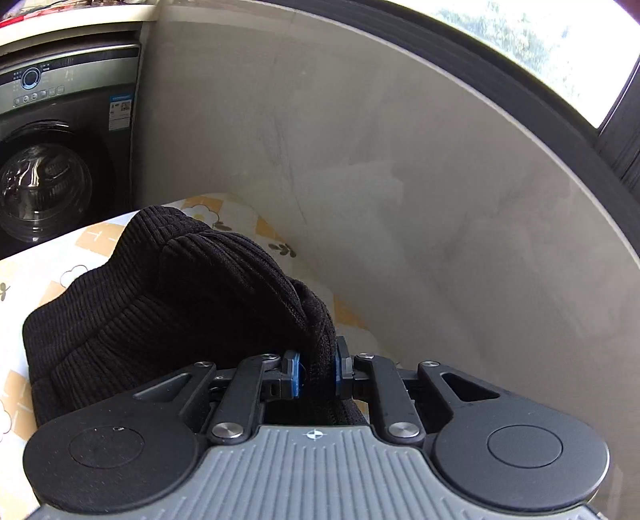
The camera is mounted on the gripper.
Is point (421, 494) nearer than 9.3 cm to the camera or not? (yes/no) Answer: Yes.
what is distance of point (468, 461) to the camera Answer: The depth is 4.5 cm.
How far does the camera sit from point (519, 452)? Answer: Roughly 4.3 cm.
